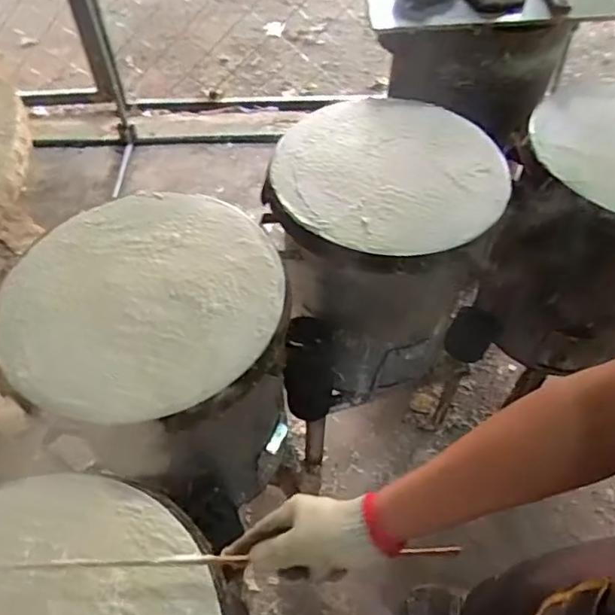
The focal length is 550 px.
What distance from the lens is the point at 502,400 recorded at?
1576 millimetres

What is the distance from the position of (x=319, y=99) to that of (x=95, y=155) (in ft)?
3.739

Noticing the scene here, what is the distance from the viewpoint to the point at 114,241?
0.814m

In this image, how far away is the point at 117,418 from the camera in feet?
2.156

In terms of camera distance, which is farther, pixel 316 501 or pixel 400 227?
pixel 400 227

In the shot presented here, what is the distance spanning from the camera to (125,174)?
2.119 metres

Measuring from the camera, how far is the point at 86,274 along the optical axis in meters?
0.774

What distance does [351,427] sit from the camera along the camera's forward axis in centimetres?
154.3

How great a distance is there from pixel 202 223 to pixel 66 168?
1446 millimetres

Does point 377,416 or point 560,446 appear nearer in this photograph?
point 560,446

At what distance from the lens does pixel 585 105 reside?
3.473 ft

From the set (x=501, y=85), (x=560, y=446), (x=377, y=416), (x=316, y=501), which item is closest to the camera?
(x=560, y=446)

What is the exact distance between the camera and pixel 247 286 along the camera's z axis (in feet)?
2.544

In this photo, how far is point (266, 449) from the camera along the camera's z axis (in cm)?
96.8

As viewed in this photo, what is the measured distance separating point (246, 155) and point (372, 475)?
4.699 feet

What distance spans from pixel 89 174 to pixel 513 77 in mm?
1527

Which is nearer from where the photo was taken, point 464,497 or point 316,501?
point 464,497

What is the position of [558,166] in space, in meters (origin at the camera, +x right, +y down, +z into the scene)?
(0.426, -0.239, 0.936)

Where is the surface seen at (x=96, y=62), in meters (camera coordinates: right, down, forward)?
(-0.916, -1.066, 2.388)

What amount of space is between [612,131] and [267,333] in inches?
30.20

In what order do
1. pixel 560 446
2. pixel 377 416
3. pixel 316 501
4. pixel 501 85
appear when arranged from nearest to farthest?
pixel 560 446 → pixel 316 501 → pixel 501 85 → pixel 377 416

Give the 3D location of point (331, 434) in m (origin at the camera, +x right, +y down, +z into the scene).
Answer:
(0.066, 0.353, 1.523)

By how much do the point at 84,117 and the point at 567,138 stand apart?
7.221 ft
